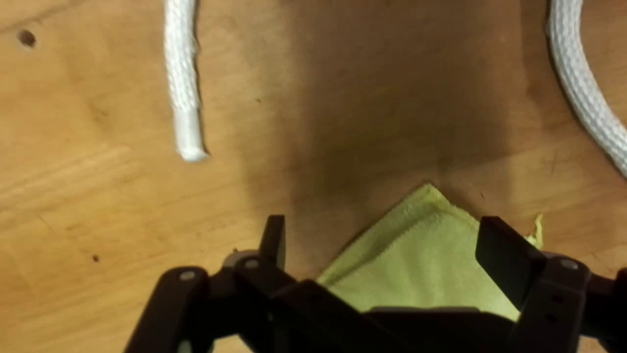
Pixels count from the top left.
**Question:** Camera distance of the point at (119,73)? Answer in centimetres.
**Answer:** 20.6 centimetres

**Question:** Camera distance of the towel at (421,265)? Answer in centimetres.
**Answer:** 22.7 centimetres

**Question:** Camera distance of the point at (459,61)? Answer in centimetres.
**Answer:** 19.9 centimetres

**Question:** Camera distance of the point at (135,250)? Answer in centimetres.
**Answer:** 23.3 centimetres

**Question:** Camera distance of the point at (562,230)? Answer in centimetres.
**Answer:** 22.1 centimetres

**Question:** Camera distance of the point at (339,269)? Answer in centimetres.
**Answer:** 23.1 centimetres

